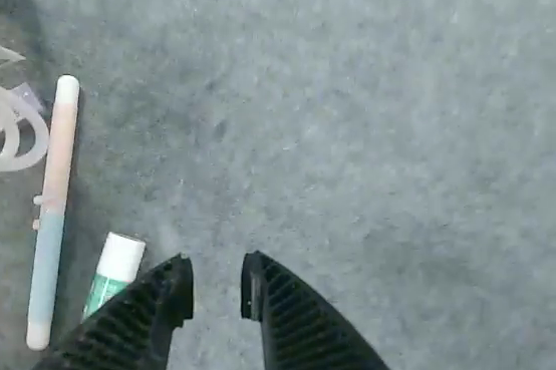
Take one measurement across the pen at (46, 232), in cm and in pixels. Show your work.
Physical size ≈ 14.1 cm
Opposite edges: (32, 348), (66, 75)
Apparent size = √((66 − 32)² + (348 − 75)²) = 275 px
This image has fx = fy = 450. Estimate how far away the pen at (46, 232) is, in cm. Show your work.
Distance from the camera = focal length × physical size / apparent size = 450 × 14.1 / 275 = 23.1 cm
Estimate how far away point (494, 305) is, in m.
0.252
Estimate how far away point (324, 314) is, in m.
0.106
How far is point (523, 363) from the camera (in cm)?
25.2
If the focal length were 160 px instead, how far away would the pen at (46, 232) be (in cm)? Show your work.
Distance from the camera = focal length × physical size / apparent size = 160 × 14.1 / 275 = 8.2 cm
